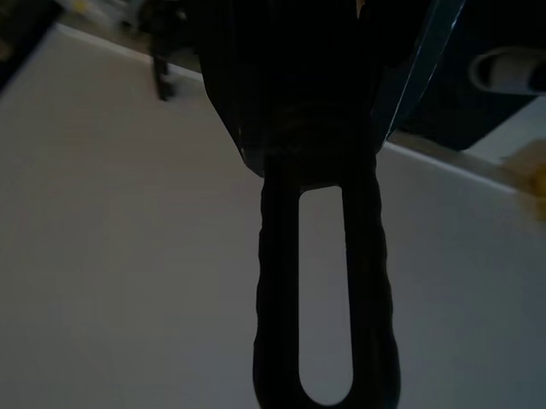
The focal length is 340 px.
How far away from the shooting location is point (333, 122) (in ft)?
0.219

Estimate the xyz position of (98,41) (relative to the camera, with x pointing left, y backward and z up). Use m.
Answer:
(0.263, -0.493, 0.253)

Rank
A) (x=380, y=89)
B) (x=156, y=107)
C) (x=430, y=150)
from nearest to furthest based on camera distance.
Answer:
(x=380, y=89) → (x=156, y=107) → (x=430, y=150)

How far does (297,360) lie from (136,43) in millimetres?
570

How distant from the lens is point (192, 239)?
0.418 metres

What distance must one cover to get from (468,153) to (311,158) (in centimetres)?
75.6

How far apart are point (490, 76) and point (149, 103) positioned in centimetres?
53.0

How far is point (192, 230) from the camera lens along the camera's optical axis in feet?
1.387

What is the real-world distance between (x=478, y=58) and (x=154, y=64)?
48.6 centimetres

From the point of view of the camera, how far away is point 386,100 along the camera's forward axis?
0.219 feet

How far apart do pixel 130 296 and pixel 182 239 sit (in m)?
0.088

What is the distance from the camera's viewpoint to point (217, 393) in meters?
0.350

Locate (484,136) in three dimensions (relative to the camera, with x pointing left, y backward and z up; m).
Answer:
(-0.408, -0.658, 0.148)

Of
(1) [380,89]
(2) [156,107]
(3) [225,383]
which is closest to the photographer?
(1) [380,89]

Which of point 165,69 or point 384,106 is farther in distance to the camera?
point 165,69

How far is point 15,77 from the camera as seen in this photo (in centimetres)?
43.1

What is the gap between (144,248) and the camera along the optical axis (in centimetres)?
39.4

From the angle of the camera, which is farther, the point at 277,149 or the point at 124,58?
the point at 124,58

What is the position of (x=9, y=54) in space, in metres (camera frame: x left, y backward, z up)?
(0.349, -0.436, 0.208)

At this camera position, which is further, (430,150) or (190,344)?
(430,150)

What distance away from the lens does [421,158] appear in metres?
0.651

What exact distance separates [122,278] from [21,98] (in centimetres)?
27.1

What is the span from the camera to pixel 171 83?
0.505m
